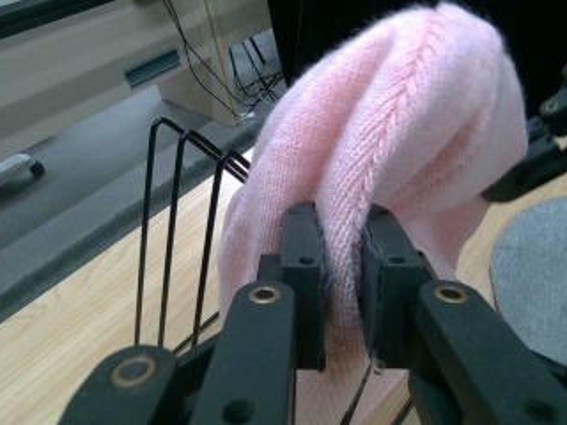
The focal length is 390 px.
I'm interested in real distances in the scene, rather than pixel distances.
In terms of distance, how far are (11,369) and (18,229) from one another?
1.29 m

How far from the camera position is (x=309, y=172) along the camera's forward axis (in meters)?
0.11

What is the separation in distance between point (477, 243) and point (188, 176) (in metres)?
1.27

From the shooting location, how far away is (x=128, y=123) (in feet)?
6.02

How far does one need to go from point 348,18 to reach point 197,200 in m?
1.03

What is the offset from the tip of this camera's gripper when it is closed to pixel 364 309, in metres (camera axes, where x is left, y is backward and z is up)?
(-0.005, 0.025, -0.015)

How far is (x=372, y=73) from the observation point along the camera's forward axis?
9.8 cm

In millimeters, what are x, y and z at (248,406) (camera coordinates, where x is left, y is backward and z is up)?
(4, -50, -25)

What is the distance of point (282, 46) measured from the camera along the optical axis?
55.67 inches

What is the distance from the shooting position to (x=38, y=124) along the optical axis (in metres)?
1.15

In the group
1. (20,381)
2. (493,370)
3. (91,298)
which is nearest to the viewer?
(493,370)

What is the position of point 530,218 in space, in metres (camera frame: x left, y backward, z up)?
(-0.225, -0.340, -0.006)

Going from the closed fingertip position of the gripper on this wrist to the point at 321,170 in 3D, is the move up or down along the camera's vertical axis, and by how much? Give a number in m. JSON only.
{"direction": "up", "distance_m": 0.019}

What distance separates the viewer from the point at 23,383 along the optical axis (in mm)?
303

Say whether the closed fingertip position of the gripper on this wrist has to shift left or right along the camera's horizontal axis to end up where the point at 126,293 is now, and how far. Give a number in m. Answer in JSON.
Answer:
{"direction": "left", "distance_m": 0.156}

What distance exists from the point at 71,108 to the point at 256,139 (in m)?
0.68

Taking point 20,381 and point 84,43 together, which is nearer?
point 20,381

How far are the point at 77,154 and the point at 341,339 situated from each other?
1862 millimetres

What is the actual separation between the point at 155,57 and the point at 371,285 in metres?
1.44

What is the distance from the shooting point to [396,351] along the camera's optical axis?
8.1 centimetres

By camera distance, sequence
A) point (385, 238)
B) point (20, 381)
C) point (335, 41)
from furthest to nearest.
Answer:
point (335, 41) > point (20, 381) > point (385, 238)

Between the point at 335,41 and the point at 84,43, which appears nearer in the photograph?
the point at 84,43

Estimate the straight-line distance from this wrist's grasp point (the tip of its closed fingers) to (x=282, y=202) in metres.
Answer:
0.02

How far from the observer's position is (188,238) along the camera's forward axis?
0.39 m

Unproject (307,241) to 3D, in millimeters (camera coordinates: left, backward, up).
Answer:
(-5, -86, -7)

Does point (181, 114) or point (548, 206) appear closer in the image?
point (548, 206)

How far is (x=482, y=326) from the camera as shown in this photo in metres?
0.06
